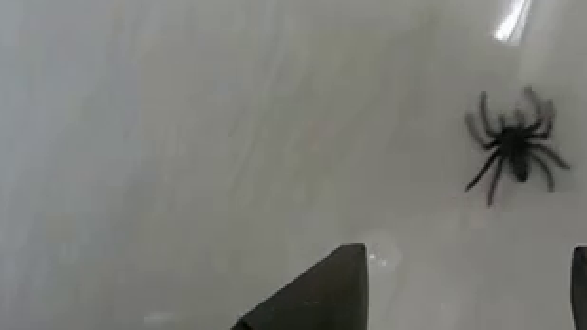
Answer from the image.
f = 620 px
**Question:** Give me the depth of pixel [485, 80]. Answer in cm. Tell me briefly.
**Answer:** Somewhere near 16.7 centimeters.

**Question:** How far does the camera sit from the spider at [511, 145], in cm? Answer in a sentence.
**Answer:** I'd estimate 16.9 centimeters.

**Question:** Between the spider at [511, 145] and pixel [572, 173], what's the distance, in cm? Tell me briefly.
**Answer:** Best guess: 2.0 centimeters.

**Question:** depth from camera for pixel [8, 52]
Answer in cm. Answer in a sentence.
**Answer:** The depth is 18.7 centimeters.

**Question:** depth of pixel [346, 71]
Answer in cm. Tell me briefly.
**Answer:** 17.3 centimeters from the camera.

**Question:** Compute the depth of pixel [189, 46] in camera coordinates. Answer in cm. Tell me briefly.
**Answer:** Somewhere near 17.9 centimeters.

